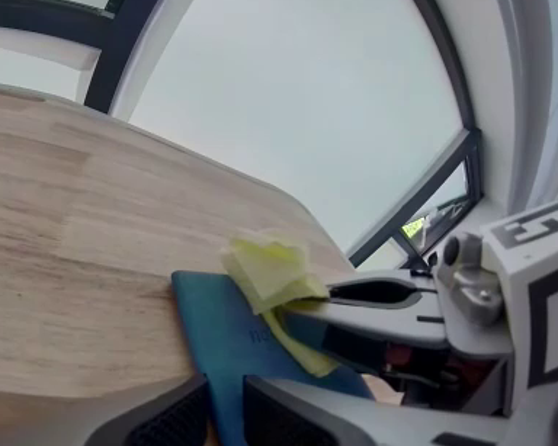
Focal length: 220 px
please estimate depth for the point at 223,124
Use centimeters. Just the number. 78
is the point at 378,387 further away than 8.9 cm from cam yep
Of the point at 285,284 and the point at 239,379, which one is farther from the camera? point at 285,284
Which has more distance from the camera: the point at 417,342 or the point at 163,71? point at 163,71
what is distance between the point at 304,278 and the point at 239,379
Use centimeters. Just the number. 7
